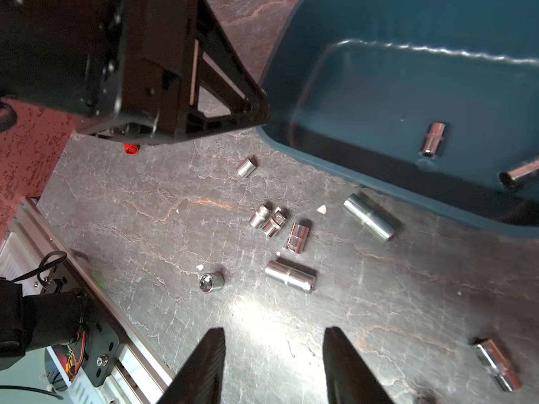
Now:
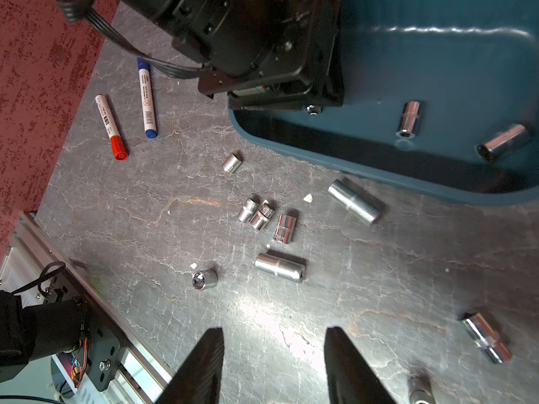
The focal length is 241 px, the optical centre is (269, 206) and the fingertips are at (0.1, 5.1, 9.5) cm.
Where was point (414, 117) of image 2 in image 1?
[438, 138]
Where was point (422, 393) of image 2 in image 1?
out of view
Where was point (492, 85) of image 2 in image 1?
[518, 114]
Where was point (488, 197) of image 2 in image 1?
[508, 227]
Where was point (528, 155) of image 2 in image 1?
out of view
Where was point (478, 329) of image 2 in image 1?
[489, 356]
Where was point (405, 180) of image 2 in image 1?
[424, 200]
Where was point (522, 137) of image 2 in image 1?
out of view
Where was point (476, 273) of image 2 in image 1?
[489, 299]
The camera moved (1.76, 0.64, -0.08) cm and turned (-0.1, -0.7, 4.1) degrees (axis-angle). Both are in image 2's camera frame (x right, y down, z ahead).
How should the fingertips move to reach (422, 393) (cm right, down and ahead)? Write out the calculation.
Match in image 1: out of view, so can't triangulate
Depth ≈ 16.7 cm
Right of the camera ≈ 10.6 cm
Down from the camera ≈ 12.2 cm
From the fingertips = (right, down, depth) - fingertips = (10.6, 12.2, 16.7) - (0.1, 5.1, 9.5) = (10.5, 7.1, 7.2) cm
If I closed now, would that point be between the fingertips? no
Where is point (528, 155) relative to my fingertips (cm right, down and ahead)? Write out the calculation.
Match in image 1: out of view, so can't triangulate
Depth ≈ 17.1 cm
Right of the camera ≈ 18.5 cm
Down from the camera ≈ -3.3 cm
From the fingertips = (right, down, depth) - fingertips = (18.5, -3.3, 17.1) - (0.1, 5.1, 9.5) = (18.4, -8.4, 7.6) cm
If I closed now, would that point be between the fingertips? no
